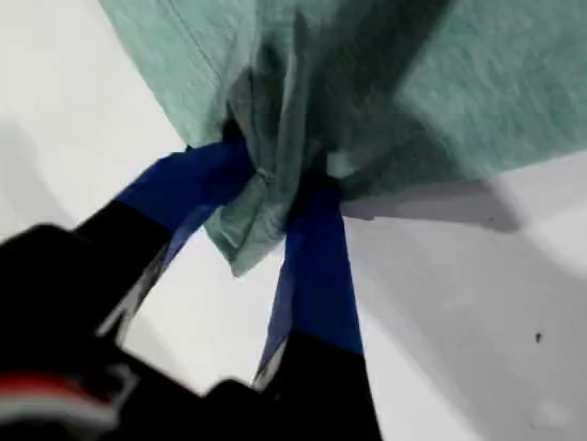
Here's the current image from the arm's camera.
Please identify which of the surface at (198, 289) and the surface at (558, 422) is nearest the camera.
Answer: Pretty sure it's the surface at (558, 422).
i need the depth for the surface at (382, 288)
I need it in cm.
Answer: It's 15.2 centimeters away.
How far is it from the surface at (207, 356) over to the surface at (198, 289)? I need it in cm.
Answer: It comes to 3.4 centimeters.
